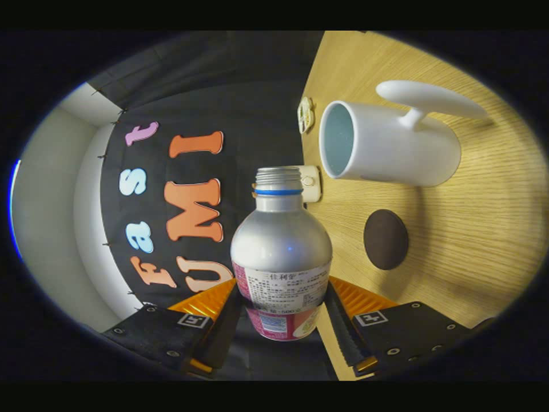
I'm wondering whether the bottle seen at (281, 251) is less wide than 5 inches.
yep

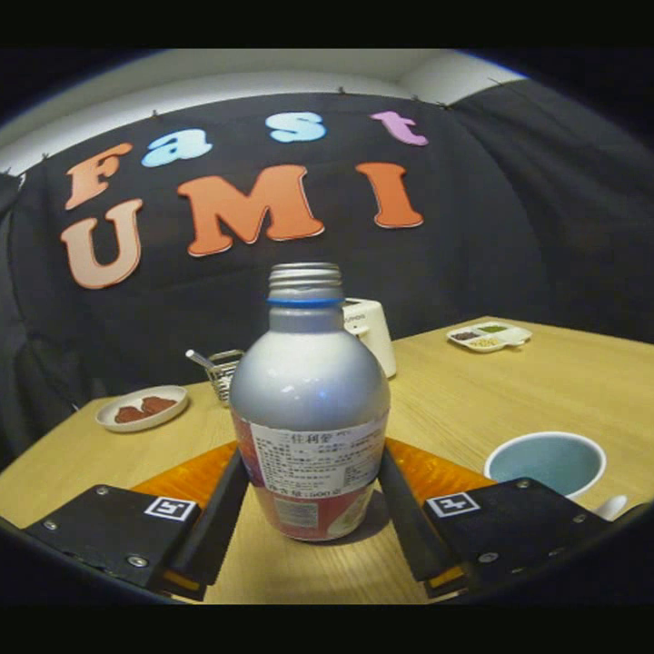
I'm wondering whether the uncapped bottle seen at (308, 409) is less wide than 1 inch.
nope

